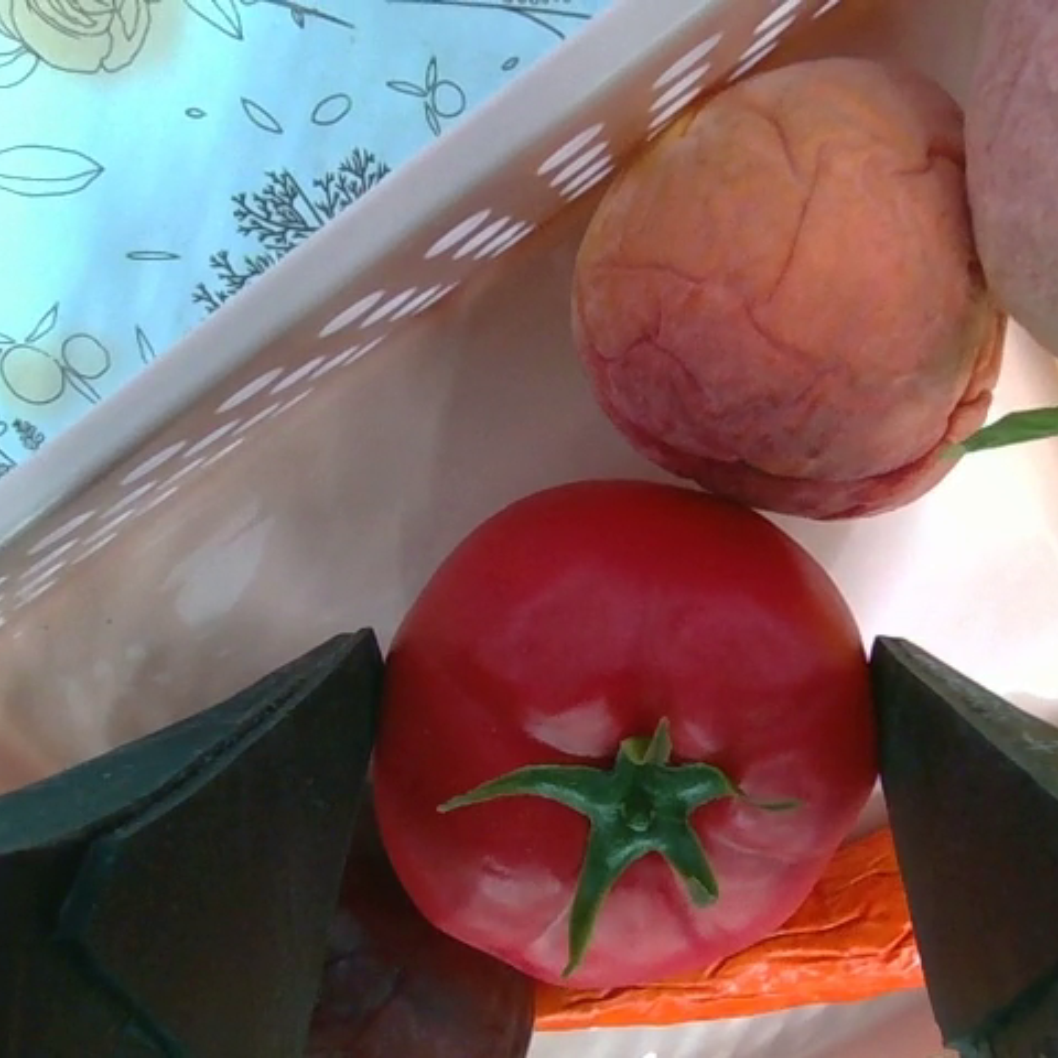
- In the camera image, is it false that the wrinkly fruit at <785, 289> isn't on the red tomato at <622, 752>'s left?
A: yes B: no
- B
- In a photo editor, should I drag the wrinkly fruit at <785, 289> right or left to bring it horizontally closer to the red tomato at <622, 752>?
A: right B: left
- B
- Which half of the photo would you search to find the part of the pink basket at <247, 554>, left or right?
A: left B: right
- A
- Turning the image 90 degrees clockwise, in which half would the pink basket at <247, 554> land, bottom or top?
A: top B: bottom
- A
